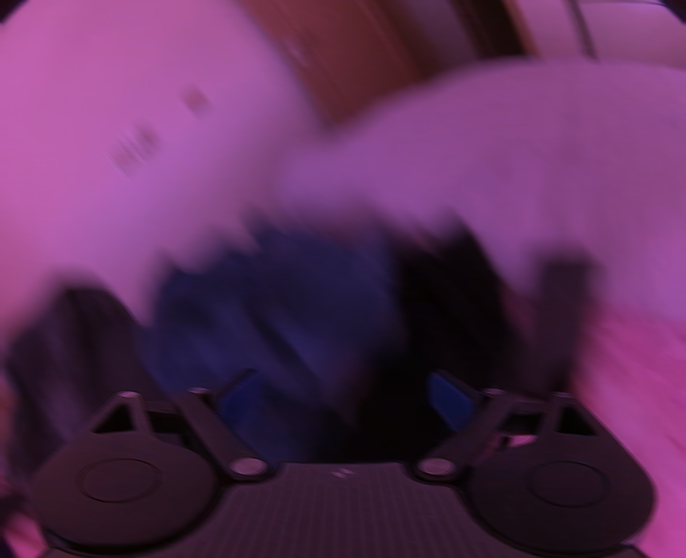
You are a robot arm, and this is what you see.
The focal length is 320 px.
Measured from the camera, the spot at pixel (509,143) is 0.320 meters away.
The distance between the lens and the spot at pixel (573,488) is 0.040 meters.
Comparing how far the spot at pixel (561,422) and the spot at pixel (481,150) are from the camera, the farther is the spot at pixel (481,150).
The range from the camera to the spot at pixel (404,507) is 0.045 meters.
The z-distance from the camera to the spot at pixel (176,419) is 0.079 meters.
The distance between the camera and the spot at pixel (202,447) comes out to 0.065 meters.
